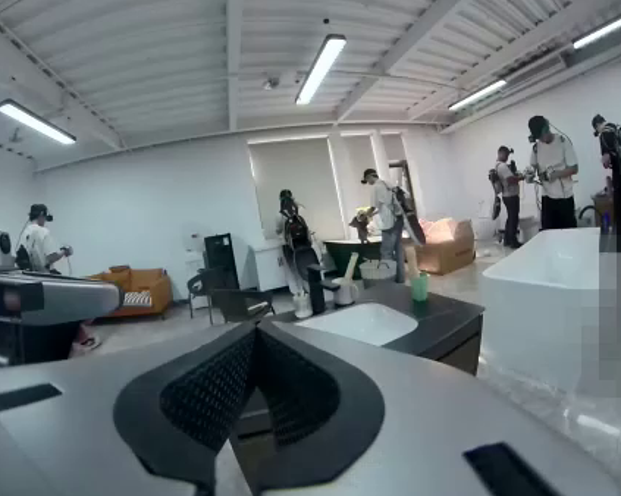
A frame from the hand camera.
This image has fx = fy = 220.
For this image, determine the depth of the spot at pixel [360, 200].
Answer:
About 4.20 m
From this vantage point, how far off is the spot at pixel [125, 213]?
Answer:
About 2.68 m
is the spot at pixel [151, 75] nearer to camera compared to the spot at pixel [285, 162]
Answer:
Yes
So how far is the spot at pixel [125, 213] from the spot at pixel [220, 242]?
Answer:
About 1.68 m
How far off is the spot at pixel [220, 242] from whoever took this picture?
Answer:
About 2.96 m
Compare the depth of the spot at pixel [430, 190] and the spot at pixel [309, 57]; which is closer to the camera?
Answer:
The spot at pixel [309, 57]
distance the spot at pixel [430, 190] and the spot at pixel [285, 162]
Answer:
About 3.26 m
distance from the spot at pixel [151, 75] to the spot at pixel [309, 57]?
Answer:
About 1.79 m
